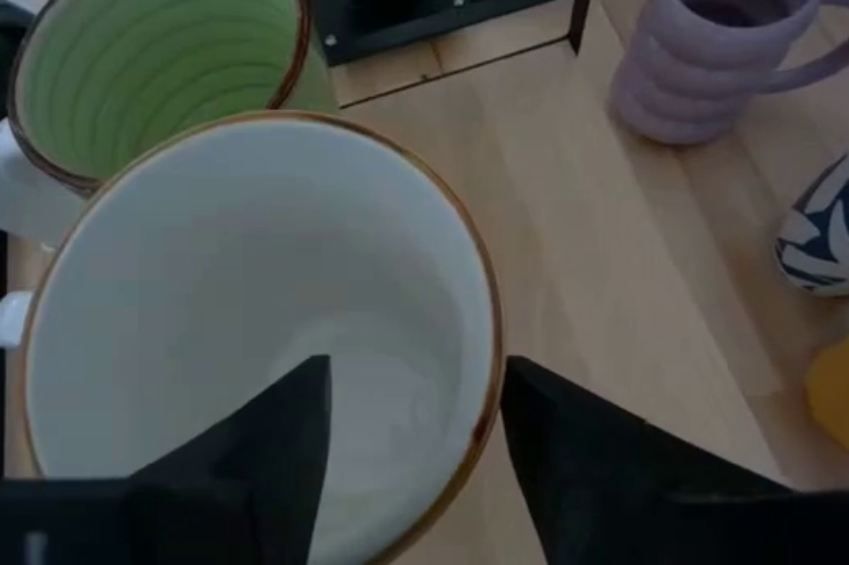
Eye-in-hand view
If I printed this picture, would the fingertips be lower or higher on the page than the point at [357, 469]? higher
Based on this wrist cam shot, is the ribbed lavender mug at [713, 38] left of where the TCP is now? no
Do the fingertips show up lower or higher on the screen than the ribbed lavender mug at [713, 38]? lower
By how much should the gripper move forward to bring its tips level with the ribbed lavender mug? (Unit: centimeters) 22.1
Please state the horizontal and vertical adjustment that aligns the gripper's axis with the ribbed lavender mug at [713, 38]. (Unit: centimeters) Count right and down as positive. 17.3, -8.8
